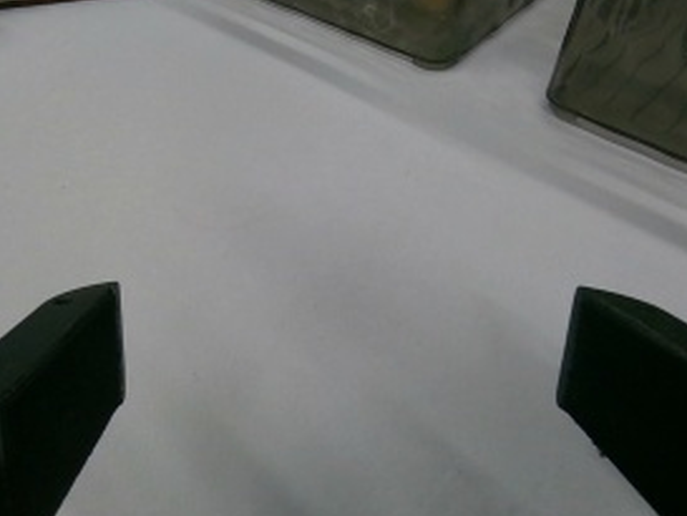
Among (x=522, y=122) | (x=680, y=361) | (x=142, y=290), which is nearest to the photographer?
(x=680, y=361)

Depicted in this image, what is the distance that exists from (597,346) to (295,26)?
0.20 m

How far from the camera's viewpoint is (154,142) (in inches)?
7.73

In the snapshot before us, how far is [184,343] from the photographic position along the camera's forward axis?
14.4cm

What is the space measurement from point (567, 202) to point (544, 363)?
5.7 centimetres

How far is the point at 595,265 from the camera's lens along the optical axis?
15.9cm

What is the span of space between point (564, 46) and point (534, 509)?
14.1 cm

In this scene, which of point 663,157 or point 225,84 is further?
point 225,84

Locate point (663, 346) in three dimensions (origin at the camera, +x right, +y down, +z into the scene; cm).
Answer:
(4.3, 1.2, 7.8)

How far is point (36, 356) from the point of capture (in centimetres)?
6.5

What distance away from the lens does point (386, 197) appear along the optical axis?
0.18 meters

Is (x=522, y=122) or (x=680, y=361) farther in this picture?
(x=522, y=122)

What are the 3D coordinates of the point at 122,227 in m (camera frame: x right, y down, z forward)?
(-0.072, -0.010, 0.170)

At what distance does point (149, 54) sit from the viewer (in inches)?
9.18

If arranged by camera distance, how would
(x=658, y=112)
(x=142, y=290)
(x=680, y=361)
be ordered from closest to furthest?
(x=680, y=361) < (x=142, y=290) < (x=658, y=112)

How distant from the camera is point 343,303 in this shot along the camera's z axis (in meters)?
0.15

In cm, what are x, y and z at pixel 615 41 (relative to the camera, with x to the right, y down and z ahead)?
(8.0, -6.4, 17.2)

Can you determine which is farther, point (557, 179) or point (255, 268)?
point (557, 179)

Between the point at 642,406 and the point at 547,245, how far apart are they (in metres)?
0.09

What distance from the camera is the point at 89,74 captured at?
226 millimetres

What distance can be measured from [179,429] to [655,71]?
0.17 metres

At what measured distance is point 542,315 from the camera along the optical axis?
0.15 metres

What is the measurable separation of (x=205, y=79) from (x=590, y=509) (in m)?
0.19
